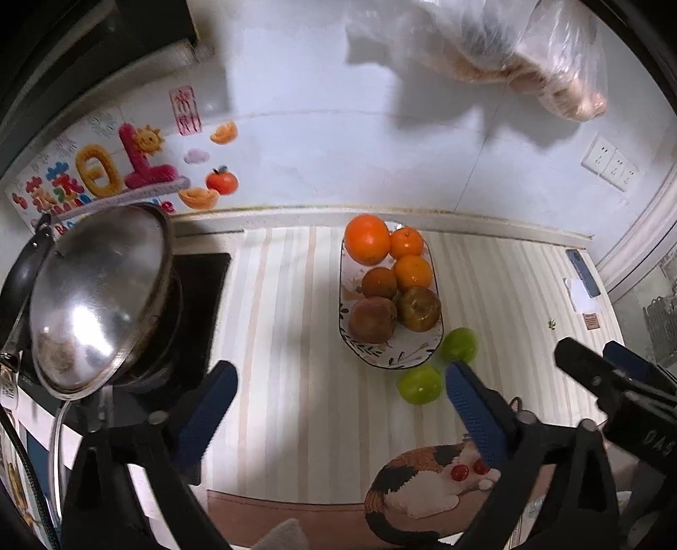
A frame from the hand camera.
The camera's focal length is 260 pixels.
The distance between the camera and point <419, 114> comes out to 30.3 centimeters.
The depth of point <267, 449> is 28.8 centimeters.
The estimated depth of point <283, 120> from the camera is 31.0 centimeters.
The distance between the lens and point <207, 482> is 24.9 centimeters.
Depth-wise, of point <513, 180> and point <529, 156>, the nearer is point <529, 156>.
